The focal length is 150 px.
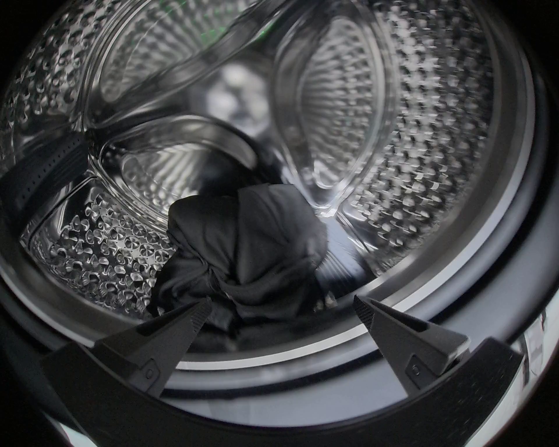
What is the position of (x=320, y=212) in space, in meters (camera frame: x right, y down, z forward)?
(0.082, -0.020, 0.295)

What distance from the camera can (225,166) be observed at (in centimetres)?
21.0

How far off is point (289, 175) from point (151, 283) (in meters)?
0.258

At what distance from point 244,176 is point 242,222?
9.6 cm

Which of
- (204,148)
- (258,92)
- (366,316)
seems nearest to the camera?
(366,316)

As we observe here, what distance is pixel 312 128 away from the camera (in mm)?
189

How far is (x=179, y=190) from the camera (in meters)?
0.226

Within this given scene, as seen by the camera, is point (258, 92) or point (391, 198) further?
point (391, 198)

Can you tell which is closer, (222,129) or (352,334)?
(352,334)

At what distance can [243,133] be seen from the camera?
171mm

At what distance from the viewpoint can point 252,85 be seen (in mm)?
132

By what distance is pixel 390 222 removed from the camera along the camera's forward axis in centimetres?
21.0

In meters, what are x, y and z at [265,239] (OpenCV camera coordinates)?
(-0.016, 0.018, 0.167)

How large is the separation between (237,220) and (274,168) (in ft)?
0.331

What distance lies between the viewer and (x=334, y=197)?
0.948 ft

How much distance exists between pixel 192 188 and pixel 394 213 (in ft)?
1.093

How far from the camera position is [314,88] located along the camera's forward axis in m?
0.150
